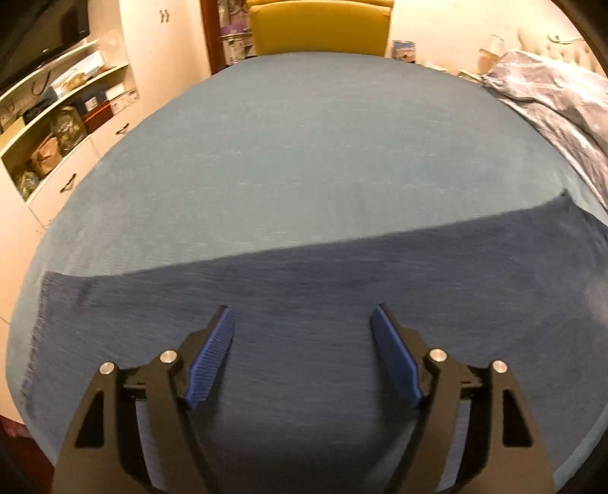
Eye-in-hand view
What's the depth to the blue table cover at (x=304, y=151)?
25.8 cm

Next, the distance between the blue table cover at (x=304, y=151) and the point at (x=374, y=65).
85.6 cm

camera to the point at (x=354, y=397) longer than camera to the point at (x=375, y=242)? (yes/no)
no

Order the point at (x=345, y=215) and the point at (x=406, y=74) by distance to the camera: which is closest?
the point at (x=345, y=215)

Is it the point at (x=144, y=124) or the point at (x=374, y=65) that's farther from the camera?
the point at (x=374, y=65)

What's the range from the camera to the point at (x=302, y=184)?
22.0 cm

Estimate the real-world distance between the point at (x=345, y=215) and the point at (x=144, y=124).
51.8 cm

